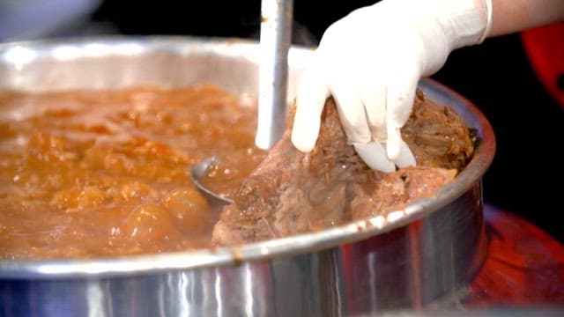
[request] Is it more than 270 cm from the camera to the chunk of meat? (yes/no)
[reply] no
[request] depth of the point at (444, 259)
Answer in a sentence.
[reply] The distance from the camera to the point at (444, 259) is 124 cm.
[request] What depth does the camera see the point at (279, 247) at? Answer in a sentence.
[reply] The distance from the camera to the point at (279, 247) comes out to 110 cm.
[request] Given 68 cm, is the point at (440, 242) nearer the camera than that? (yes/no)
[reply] no
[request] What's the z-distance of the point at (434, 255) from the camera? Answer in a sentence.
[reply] The distance from the camera to the point at (434, 255) comes out to 122 cm.
